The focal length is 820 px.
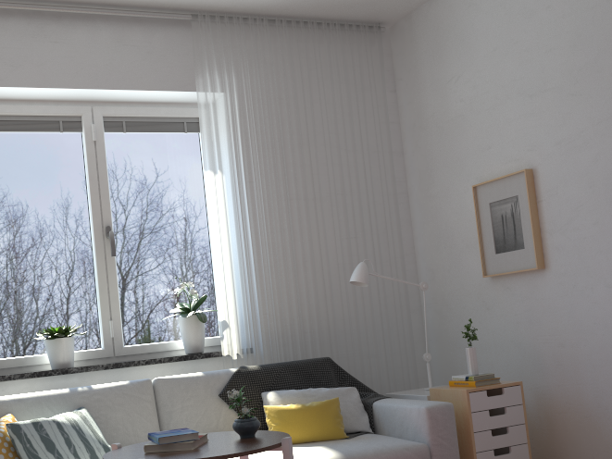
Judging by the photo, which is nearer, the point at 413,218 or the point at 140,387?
the point at 140,387

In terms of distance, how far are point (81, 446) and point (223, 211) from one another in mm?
1659

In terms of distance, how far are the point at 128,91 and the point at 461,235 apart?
82.7 inches

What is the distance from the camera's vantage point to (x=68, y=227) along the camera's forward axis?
4584 mm

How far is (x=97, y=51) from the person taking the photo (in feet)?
15.0

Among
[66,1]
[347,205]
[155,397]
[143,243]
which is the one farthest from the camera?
[347,205]

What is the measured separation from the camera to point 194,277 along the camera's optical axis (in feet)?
16.0

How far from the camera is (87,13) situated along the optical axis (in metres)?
4.50

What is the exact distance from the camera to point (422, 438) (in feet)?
12.7

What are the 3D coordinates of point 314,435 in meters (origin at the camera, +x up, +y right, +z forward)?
(-0.99, 0.04, 3.90)

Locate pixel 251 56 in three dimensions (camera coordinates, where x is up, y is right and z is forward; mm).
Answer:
(1019, -326, 4916)

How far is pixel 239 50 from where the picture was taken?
15.9 ft

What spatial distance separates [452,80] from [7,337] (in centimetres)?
293

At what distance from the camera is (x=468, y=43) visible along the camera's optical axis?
481 cm

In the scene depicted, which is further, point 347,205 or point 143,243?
point 347,205

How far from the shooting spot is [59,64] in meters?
4.45

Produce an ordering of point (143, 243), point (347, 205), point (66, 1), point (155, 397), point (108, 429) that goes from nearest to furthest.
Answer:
point (108, 429)
point (155, 397)
point (66, 1)
point (143, 243)
point (347, 205)

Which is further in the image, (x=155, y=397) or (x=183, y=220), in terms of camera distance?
(x=183, y=220)

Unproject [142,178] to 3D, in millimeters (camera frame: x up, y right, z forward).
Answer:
(305, -971, 4832)

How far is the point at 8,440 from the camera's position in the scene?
137 inches

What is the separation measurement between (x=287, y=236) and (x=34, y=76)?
1.67 m

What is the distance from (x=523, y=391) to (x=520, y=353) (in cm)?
39

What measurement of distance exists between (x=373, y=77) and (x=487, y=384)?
213 centimetres
